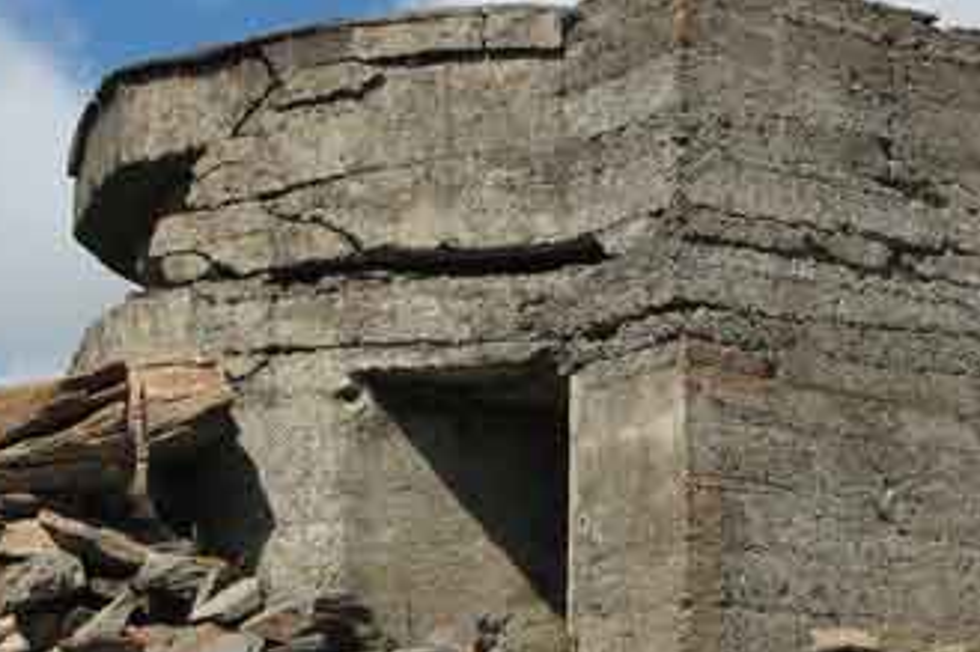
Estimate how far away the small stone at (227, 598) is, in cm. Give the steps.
Edges: (190, 622), (259, 579)
True size ~ 42.3 cm
Size in the image = sqrt((259 - 190)**2 + (622 - 579)**2) = 81 px
Focal length ~ 2330 px
Depth = focal length * true size / size in the image = 2330 * 42.3 / 81 = 1216.8 cm
